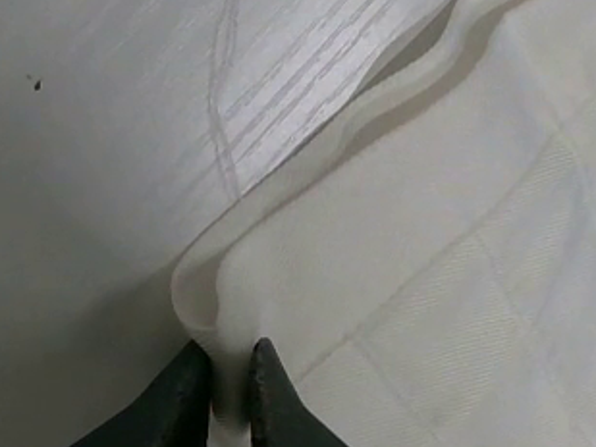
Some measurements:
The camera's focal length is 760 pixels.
[request] Seen from the camera, which is farther off, the spot at pixel (78, 262) or the spot at pixel (427, 411)?
[reply] spot at pixel (427, 411)
[request] Under 30 cm from the camera, the spot at pixel (76, 155)?
[reply] yep
[request] What distance separates the spot at pixel (409, 407) from the camera in centimeters? Roughly is fine. Just the number.
[reply] 18
[request] In the actual world, the spot at pixel (409, 407) is how far from the spot at pixel (243, 45) in centimeters? Roughly is fine. Just the number.
[reply] 9
[request] Give me the depth of the spot at pixel (145, 66). Use centimeters. Roughly is fine. Just the number.
[reply] 13
[request] How far off is the spot at pixel (243, 45) from whoever took this picture in centimeters? Roughly is fine. Just the number.
[reply] 14
